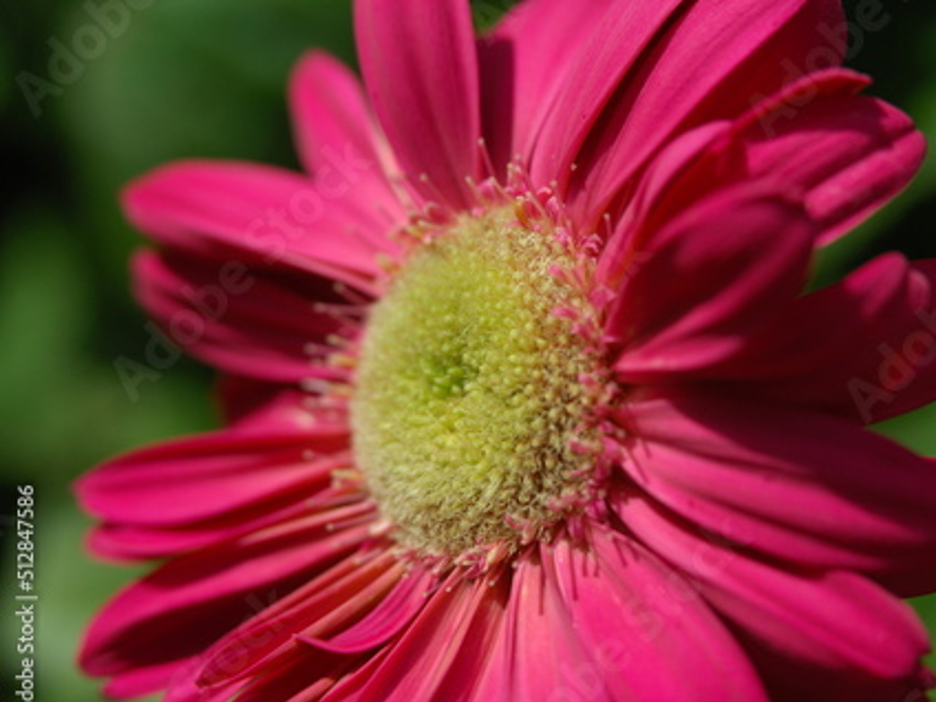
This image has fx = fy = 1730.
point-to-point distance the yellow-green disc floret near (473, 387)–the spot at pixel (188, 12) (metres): 0.072
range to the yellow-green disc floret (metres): 0.138
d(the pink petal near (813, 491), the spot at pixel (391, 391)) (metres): 0.044
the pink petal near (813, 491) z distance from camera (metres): 0.115
